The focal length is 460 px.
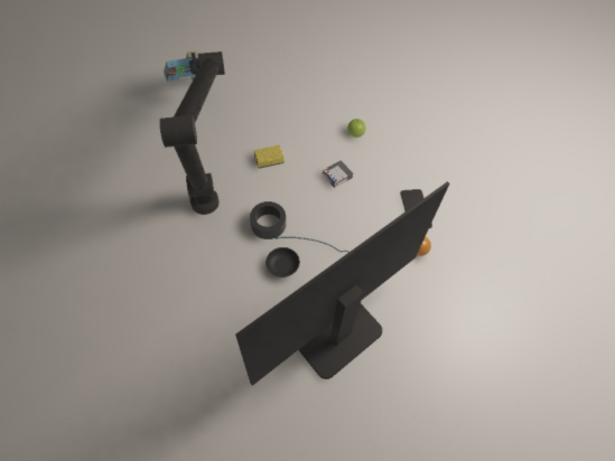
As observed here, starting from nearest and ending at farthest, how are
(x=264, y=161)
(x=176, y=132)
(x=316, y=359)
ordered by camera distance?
(x=176, y=132) → (x=316, y=359) → (x=264, y=161)

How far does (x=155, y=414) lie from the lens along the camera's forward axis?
1.144 meters

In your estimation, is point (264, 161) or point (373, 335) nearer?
point (373, 335)

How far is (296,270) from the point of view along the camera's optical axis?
133.6 cm

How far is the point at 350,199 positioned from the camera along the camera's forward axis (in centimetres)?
150.4

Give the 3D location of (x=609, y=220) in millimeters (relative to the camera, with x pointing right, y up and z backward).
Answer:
(984, 31, -1487)

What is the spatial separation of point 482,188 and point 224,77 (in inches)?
41.43

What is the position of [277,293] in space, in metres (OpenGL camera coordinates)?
(-0.086, -0.180, -1.321)

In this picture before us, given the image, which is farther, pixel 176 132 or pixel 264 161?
pixel 264 161

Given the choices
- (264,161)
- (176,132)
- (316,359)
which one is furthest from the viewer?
(264,161)

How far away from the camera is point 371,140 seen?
1.645 meters

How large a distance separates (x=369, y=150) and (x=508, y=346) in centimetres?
77.3

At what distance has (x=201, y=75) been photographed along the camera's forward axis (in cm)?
126.3

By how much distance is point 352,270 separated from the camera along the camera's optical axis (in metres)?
0.942

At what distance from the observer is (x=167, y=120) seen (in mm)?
1040

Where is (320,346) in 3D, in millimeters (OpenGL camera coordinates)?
(36, -308, -1234)

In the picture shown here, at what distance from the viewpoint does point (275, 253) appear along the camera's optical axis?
137.5 cm

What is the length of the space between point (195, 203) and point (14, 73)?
997 mm

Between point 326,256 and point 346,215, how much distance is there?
16.6 cm

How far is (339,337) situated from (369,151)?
2.335 ft

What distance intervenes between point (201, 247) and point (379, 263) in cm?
59.7

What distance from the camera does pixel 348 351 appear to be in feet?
4.028

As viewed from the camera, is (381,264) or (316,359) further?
(316,359)
